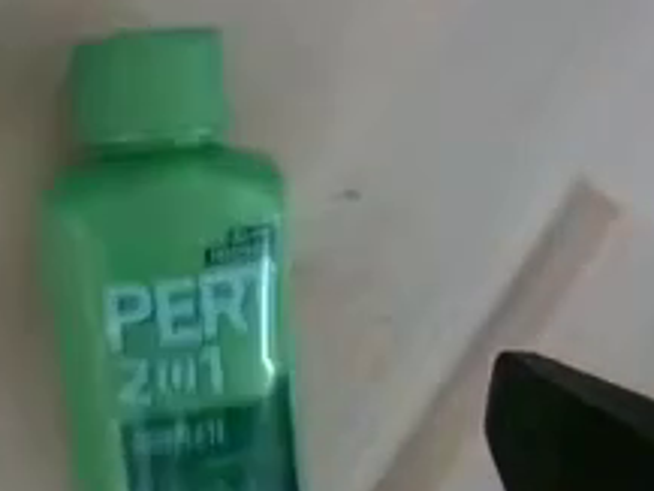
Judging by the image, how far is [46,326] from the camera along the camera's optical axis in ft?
0.506

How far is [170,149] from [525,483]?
0.205 ft

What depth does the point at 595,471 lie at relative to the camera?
0.096m

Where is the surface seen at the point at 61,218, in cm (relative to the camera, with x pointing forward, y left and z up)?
(13.3, 3.7, 0.4)

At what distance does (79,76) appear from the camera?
0.450ft

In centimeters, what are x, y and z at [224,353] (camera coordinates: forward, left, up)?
(13.8, 1.5, -1.5)

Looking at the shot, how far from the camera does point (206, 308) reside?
136mm

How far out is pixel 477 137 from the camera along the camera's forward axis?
18.0 cm

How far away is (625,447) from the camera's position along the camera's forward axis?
0.093 metres

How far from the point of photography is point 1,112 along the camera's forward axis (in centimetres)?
14.7

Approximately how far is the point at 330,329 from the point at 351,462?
24 millimetres

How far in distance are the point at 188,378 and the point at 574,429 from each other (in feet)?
0.182

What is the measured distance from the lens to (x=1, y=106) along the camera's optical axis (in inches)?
5.79

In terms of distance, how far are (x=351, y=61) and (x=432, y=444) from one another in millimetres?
69

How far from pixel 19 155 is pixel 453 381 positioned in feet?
0.285

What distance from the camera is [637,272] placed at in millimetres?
196

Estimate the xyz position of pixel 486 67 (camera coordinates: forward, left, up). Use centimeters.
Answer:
(18.0, -2.6, 3.1)

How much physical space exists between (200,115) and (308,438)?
6.6 cm
